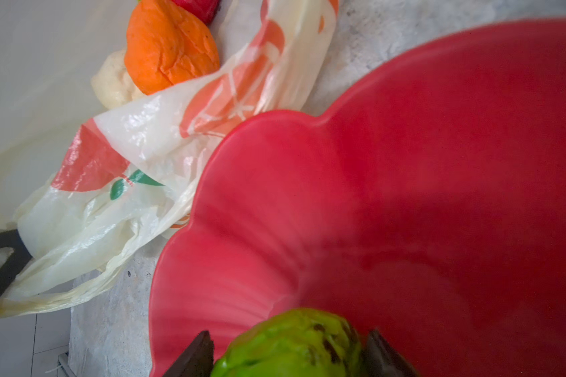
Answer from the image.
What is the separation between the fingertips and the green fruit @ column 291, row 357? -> About 1 inch.
